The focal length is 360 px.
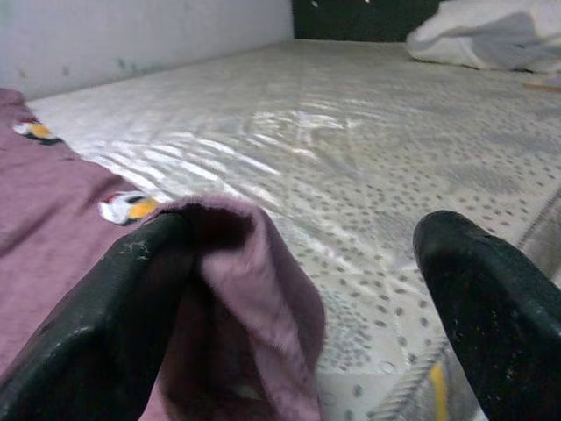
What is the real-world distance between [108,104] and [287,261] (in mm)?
1049

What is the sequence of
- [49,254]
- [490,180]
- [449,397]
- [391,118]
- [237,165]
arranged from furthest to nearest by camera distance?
[391,118] → [237,165] → [490,180] → [49,254] → [449,397]

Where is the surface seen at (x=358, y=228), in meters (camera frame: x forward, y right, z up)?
(0.386, 0.084, -0.021)

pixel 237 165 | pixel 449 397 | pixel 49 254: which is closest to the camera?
pixel 449 397

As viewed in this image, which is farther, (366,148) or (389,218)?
(366,148)

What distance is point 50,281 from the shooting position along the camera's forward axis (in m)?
0.326

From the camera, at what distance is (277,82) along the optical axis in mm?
1015

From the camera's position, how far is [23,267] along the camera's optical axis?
0.347 m

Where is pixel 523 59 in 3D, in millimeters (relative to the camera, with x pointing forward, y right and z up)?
(896, 613, 379)

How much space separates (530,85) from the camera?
0.765m

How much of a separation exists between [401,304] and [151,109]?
0.802 m

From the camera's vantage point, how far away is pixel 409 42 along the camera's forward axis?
1075mm

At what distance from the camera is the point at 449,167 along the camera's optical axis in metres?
0.483

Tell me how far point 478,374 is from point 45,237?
0.434 m

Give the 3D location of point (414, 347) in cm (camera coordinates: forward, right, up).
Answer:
(25.9, 9.7, -10.1)

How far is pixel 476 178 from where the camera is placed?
451 millimetres

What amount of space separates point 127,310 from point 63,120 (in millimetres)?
997

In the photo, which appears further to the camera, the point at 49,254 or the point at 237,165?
the point at 237,165

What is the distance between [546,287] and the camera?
2.47 inches

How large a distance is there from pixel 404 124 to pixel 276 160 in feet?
0.835

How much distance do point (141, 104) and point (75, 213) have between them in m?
0.607

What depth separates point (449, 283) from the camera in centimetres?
8.5

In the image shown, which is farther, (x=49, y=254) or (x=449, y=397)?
(x=49, y=254)
